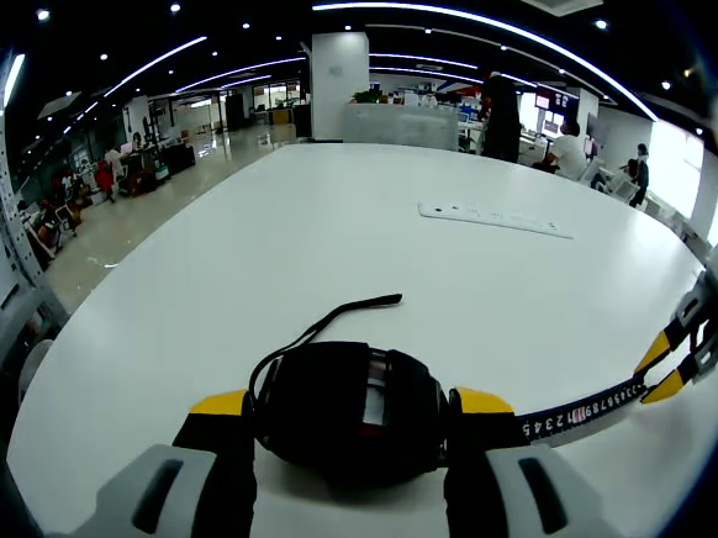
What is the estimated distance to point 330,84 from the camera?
4.197m

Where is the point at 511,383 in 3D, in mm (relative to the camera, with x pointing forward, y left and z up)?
(167, -121, -90)

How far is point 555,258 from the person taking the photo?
0.309 metres

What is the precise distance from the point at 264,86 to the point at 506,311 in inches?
266.79

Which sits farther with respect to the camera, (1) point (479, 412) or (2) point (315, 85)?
(2) point (315, 85)

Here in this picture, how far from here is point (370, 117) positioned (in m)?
0.949

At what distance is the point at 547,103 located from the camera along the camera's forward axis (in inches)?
143.26

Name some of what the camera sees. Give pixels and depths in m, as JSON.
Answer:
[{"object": "black tape measure case", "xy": [348, 406], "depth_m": 0.082}]

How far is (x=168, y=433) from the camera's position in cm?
12.5

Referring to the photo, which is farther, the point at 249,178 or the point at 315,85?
the point at 315,85

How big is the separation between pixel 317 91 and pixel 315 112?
460 mm

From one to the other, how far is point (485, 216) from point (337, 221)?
0.819 feet

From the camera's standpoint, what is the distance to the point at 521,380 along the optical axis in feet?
0.548

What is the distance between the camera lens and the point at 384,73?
489.8 cm

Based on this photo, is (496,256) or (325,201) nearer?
(496,256)

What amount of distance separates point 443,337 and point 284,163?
0.652 meters

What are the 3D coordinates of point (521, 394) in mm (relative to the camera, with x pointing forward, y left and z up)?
(157, -126, -97)

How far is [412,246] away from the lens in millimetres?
323
